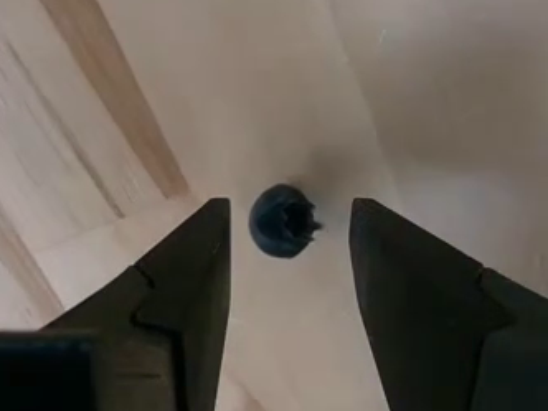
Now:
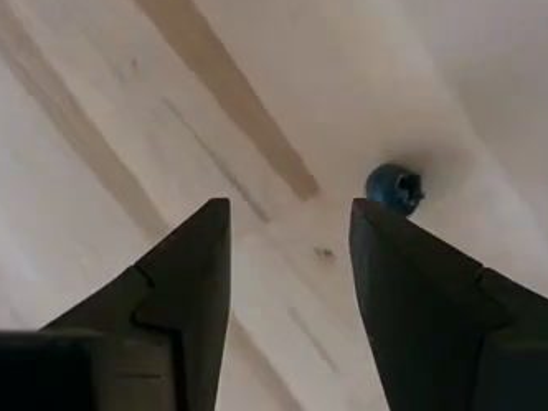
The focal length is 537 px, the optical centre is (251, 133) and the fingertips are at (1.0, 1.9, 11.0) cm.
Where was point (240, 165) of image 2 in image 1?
[96, 146]
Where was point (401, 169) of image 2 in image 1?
[295, 192]
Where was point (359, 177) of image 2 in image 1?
[234, 179]
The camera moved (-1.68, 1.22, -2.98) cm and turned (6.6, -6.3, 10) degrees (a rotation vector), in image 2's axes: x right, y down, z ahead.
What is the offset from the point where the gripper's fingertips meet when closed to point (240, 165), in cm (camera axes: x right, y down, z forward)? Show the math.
Match in image 1: (96, 146)
Lens distortion: small
Corrected for the turn = (96, 146) rotated by (-6.6, 6.3, -10) degrees = (166, 228)
Parallax in x = 166 - 240 = -74 px
Pixels from centre = 166 - 251 = -85 px
Depth = (focal length * move right - pixels from centre * move ahead) / parallax = (537 * (-1.68) - (-85) * (-2.98)) / (-74) = (-902.16 - 253.3) / (-74) = -1155.46 / (-74) = 15.6 cm
Right of the camera = (x - centre x) * depth / focal length = (240 - 251) * 15.6 / 537 = -0.3 cm
Down from the camera = (y - centre y) * depth / focal length = (165 - 133) * 15.6 / 537 = 0.9 cm
Offset = (right, down, depth) - fingertips = (-0.3, 0.9, 15.6) - (1.0, 1.9, 11.0) = (-1.3, -1.0, 4.6) cm
Between the fingers? no
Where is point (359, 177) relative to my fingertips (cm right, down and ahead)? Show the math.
Match in image 1: (234, 179)
Lens distortion: small
Corrected for the turn = (234, 179) rotated by (-6.6, 6.3, -10) degrees = (307, 239)
Parallax in y = 239 - 177 = 62 px
Pixels from centre = 239 - 133 = 106 px
Depth = (focal length * move down - pixels from centre * move ahead) / parallax = (537 * 1.22 - 106 * (-2.98)) / 62 = (655.14 - (-315.88)) / 62 = 971.02 / 62 = 15.7 cm
Right of the camera = (x - centre x) * depth / focal length = (359 - 251) * 15.7 / 537 = 3.2 cm
Down from the camera = (y - centre y) * depth / focal length = (177 - 133) * 15.7 / 537 = 1.3 cm
Offset = (right, down, depth) - fingertips = (3.2, 1.3, 15.7) - (1.0, 1.9, 11.0) = (2.2, -0.6, 4.7) cm
Between the fingers? no
